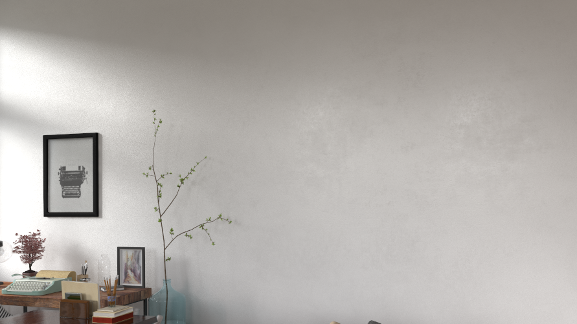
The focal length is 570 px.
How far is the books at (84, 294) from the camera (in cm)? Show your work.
Opposite edges: (62, 296), (99, 296)
Physical size ≈ 26.2 cm
Apparent size = 99 - 62 = 37 px
Depth = focal length × physical size / apparent size = 570 × 26.2 / 37 = 403.6 cm
